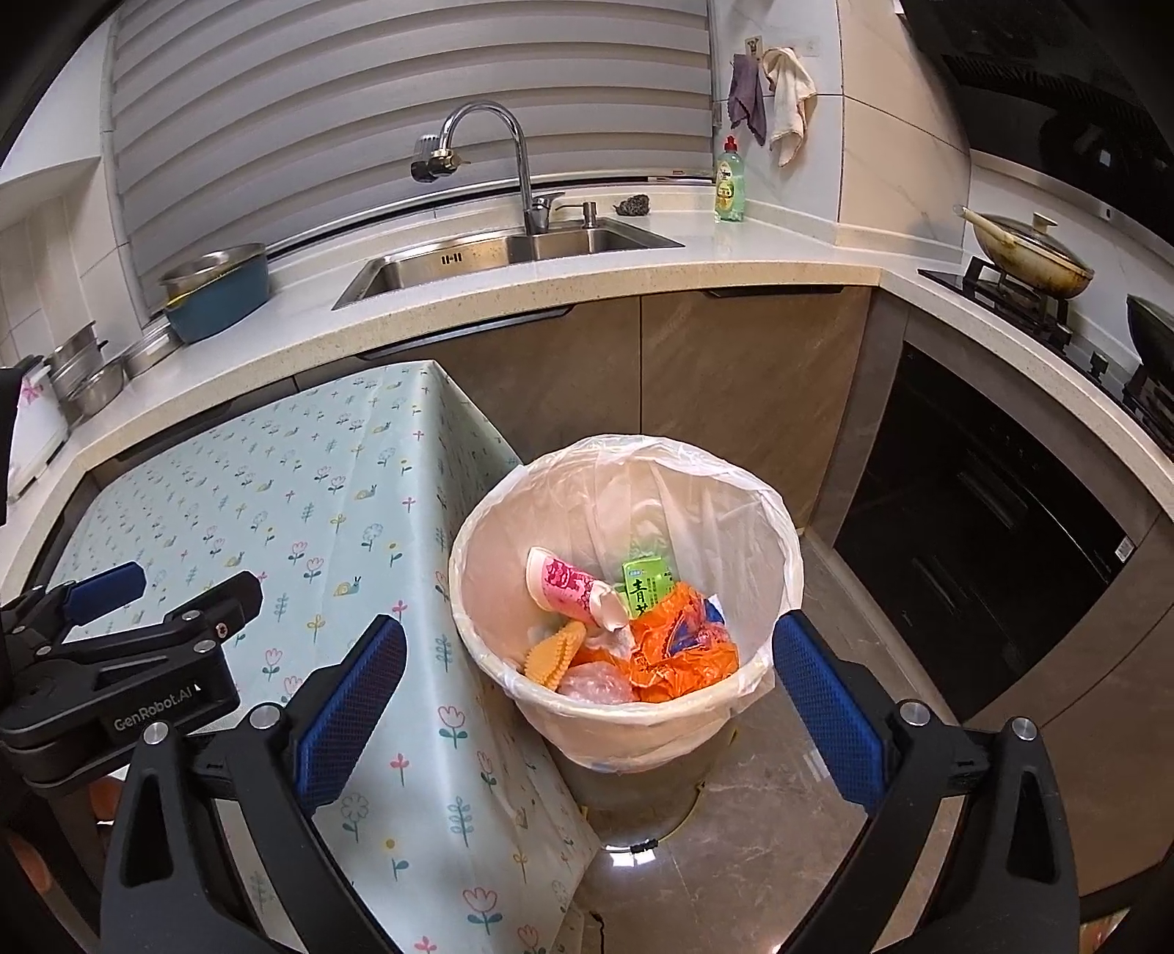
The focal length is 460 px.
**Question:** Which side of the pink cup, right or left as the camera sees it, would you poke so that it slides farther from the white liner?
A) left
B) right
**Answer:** B

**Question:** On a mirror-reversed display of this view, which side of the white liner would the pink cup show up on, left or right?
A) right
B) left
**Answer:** A

